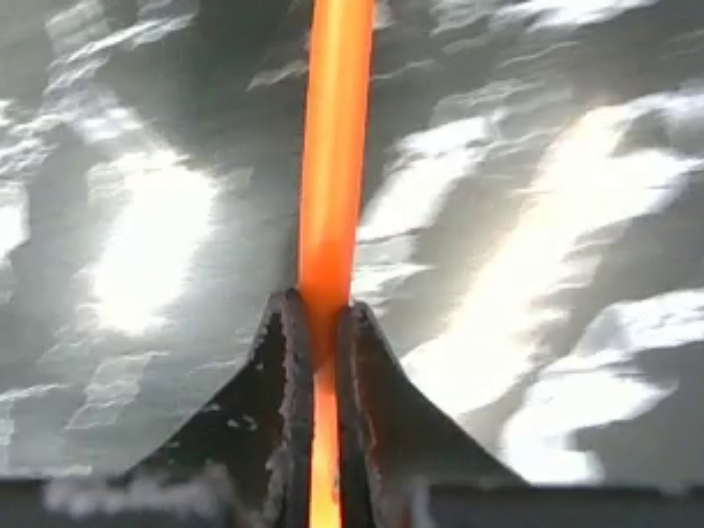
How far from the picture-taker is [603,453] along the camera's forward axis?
259 millimetres

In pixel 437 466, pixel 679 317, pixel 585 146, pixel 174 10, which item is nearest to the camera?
pixel 437 466

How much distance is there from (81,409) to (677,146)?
165 millimetres

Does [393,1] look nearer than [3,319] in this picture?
Yes

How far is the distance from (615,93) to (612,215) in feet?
0.104

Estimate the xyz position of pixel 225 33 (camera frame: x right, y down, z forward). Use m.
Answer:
(-0.028, -0.052, 0.199)

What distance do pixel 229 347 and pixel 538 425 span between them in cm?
8.8

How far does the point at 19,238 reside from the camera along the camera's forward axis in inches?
8.42

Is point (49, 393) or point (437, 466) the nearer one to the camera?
point (437, 466)

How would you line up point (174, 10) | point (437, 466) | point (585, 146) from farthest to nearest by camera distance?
point (585, 146)
point (174, 10)
point (437, 466)

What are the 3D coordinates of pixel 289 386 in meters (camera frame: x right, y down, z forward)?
(-0.007, 0.014, 0.103)

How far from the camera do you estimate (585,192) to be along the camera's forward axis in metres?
0.225

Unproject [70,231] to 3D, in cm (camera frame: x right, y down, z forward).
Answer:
(-6.7, -0.8, 21.5)

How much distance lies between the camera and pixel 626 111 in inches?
8.56

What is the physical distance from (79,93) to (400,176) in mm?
77

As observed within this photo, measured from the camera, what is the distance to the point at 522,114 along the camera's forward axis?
0.215 meters

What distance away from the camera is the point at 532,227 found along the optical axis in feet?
0.746

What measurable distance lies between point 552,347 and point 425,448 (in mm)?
163

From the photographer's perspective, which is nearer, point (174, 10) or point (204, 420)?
point (204, 420)

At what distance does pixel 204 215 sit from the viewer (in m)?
0.217

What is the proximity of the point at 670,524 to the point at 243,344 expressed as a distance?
0.664ft

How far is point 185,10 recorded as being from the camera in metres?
0.196

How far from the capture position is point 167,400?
236 mm
